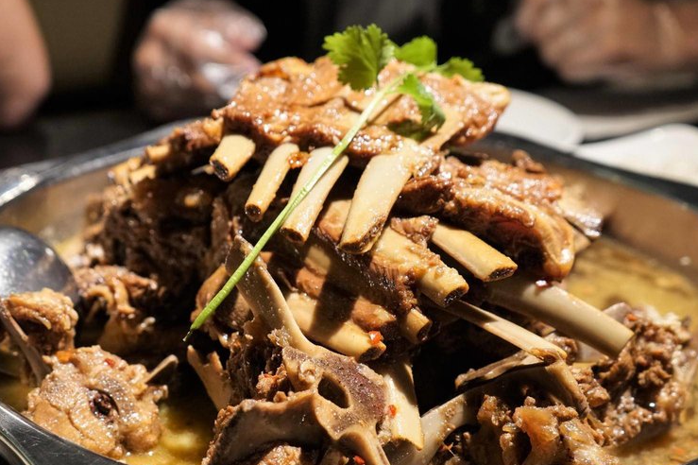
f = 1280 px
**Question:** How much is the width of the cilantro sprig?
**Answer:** about 0.060 metres

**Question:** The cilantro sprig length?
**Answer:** about 0.173 metres

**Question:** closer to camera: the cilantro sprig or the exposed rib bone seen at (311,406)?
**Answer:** the exposed rib bone

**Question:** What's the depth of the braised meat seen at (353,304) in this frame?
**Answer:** about 0.527 metres

